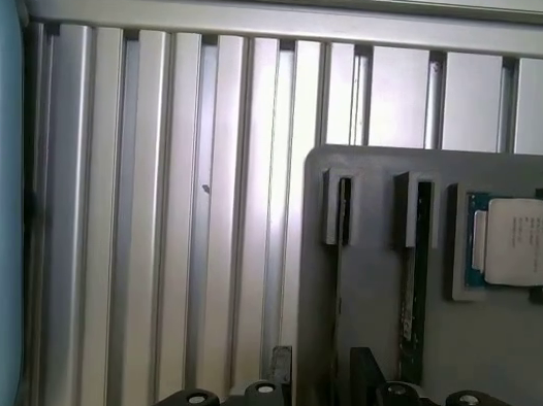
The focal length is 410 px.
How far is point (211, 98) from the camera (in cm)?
21.4
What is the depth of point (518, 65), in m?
0.217
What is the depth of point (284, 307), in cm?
21.3
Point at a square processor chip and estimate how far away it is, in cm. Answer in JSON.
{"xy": [520, 236], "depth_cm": 19.5}
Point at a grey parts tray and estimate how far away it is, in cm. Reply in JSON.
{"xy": [536, 354], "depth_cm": 21.1}
